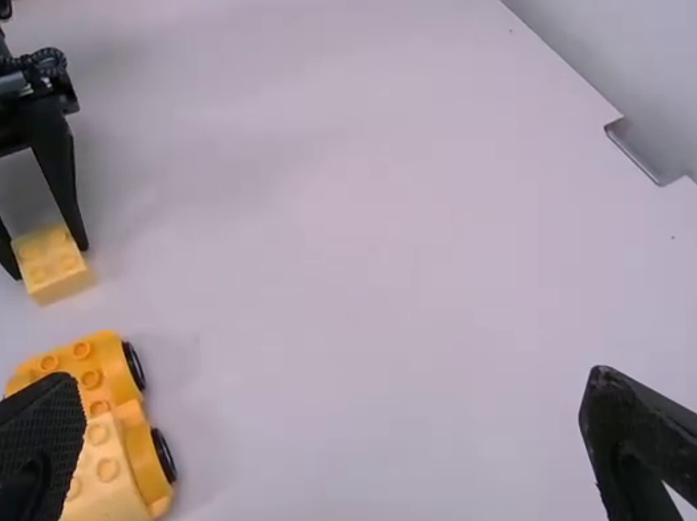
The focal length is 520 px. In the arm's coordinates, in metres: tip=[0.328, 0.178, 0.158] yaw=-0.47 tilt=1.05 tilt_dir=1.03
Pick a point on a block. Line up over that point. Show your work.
Block: pixel (55, 269)
Where the gripper would land: (289, 500)
Offset right in the picture ~ -0.134 m
Offset up in the picture ~ 0.110 m
Picture right, in the arm's axes = (cos(yaw), sin(yaw)) = (cos(-0.47), sin(-0.47)) = (0.892, -0.453)
Picture up, in the arm's axes = (-sin(yaw), cos(yaw)) = (0.453, 0.892)
Move = offset right * picture right + offset up * picture up = -0.134 * (0.892, -0.453) + 0.110 * (0.453, 0.892) = (-0.070, 0.159) m
Target = tip + move = (0.328, 0.178) + (-0.070, 0.159) = (0.258, 0.337) m
Length of the move = sqrt((-0.070)**2 + 0.159**2) = 0.174 m
Lined up before the move (within 0.02 m)? 0.174 >= 0.02, so no
